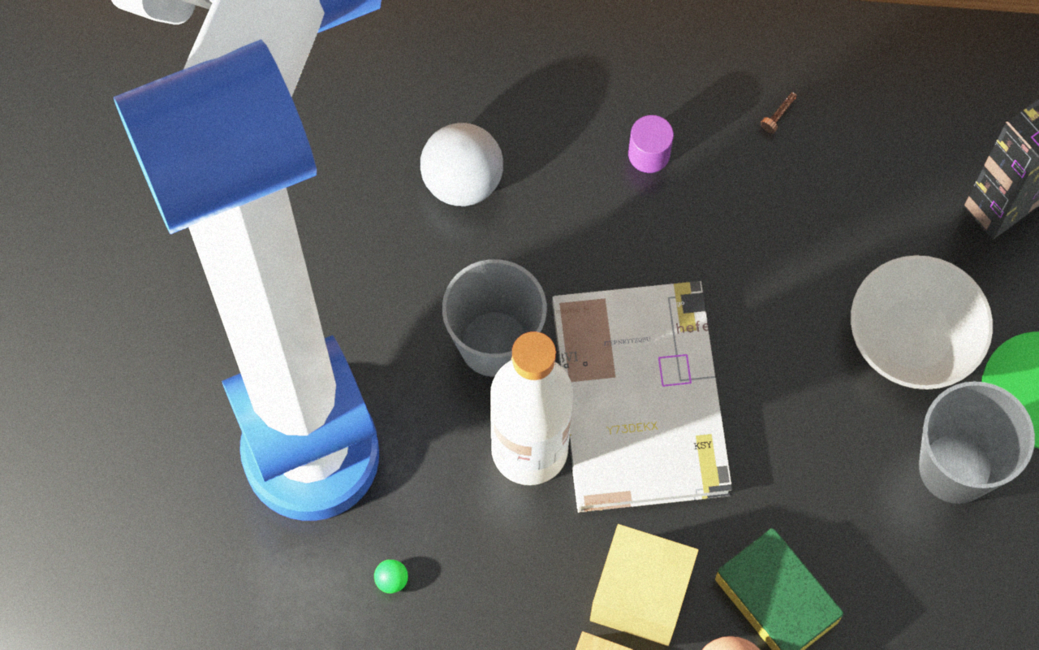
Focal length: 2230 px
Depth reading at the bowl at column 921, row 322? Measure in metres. 1.79
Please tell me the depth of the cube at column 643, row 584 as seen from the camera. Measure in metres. 1.66
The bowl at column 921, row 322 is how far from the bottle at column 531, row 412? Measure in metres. 0.37
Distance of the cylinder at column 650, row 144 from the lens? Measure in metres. 1.80
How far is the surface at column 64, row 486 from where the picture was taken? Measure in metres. 1.74
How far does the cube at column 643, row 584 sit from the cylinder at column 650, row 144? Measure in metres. 0.37
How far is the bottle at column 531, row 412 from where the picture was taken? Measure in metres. 1.60
